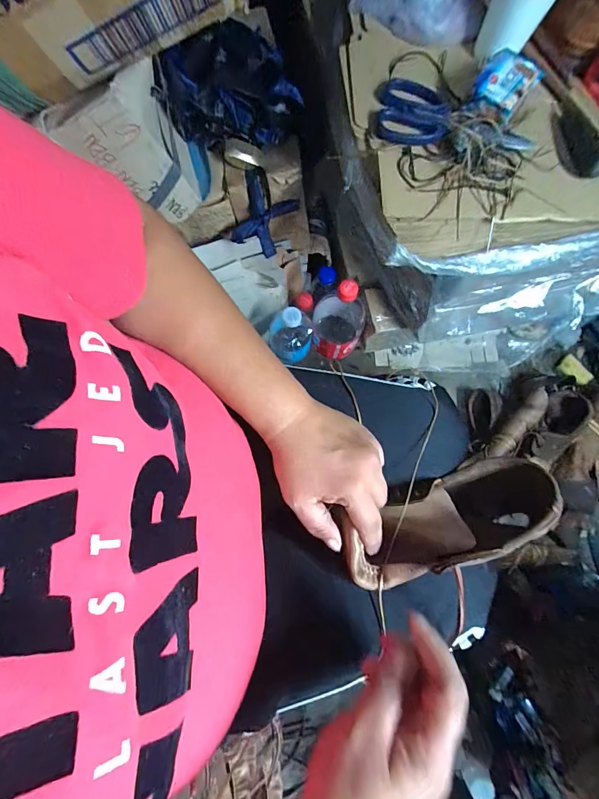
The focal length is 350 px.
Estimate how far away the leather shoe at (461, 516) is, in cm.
32.5
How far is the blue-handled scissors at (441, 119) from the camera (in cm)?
39.0
